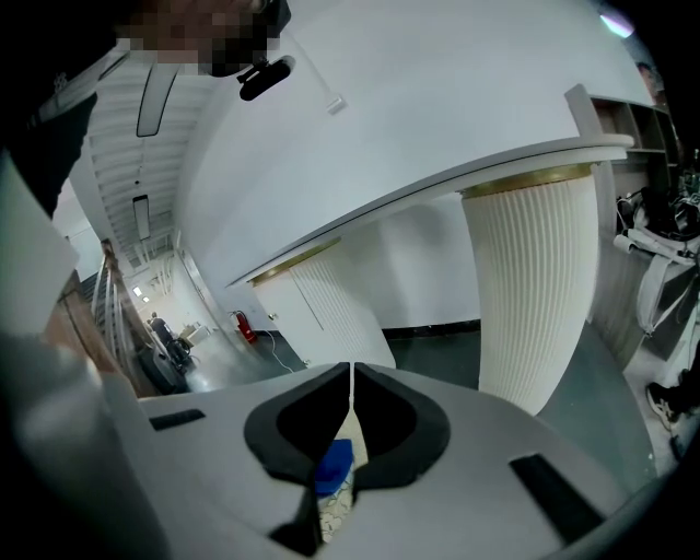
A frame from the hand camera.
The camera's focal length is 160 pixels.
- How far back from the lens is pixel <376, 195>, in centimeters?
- Pixel <376, 195> sits about 68.3 cm away.
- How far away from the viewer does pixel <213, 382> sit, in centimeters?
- Roughly 148.0 cm from the viewpoint.
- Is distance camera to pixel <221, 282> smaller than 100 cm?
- nope
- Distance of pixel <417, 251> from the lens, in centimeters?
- It's roughly 72.5 cm from the lens.
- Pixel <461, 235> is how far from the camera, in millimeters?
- Its depth is about 614 mm.
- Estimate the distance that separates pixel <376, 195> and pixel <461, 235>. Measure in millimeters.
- I get 407 mm.
